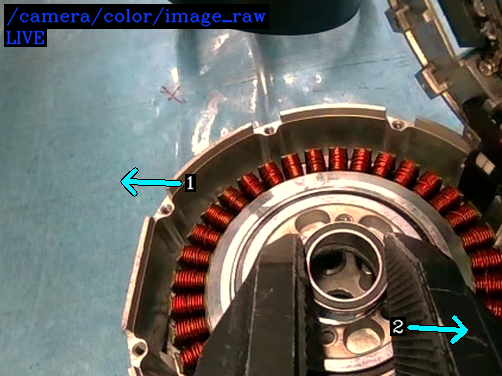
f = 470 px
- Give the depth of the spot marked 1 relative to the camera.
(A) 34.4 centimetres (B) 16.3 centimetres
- (B) 16.3 centimetres
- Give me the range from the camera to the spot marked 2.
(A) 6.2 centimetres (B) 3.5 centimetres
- (A) 6.2 centimetres
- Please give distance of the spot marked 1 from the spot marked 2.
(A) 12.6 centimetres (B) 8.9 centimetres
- (A) 12.6 centimetres
